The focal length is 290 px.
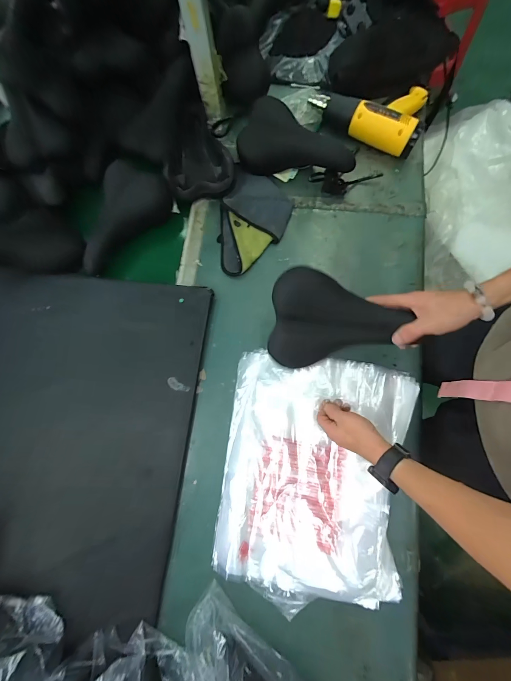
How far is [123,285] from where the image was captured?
620 mm

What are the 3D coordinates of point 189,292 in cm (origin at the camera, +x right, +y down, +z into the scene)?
(-14.2, -10.3, 62.5)

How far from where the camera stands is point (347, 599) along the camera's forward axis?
49.6 centimetres

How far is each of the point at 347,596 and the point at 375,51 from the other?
1.16m

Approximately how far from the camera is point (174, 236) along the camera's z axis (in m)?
0.73

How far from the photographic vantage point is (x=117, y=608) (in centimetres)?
51.8

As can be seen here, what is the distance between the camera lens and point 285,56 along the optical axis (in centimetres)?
72.8

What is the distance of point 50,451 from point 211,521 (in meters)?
0.34

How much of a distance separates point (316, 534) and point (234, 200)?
693 millimetres

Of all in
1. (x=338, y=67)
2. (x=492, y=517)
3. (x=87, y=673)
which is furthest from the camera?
(x=338, y=67)

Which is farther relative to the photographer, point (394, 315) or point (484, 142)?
point (484, 142)

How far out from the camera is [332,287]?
448mm

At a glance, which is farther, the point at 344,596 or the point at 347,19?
the point at 347,19

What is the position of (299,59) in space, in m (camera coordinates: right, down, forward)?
(0.110, -0.703, 0.727)

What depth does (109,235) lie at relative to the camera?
0.68 m

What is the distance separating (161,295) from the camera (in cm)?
62.2

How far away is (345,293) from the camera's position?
0.45 meters

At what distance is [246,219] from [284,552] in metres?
0.67

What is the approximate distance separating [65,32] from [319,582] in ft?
3.74

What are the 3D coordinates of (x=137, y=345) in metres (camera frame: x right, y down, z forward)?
(-0.249, 0.010, 0.615)

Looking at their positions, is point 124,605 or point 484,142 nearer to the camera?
point 124,605

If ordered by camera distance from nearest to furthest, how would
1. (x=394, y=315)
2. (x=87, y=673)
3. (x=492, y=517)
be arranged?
(x=492, y=517)
(x=394, y=315)
(x=87, y=673)

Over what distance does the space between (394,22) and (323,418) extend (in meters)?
0.97
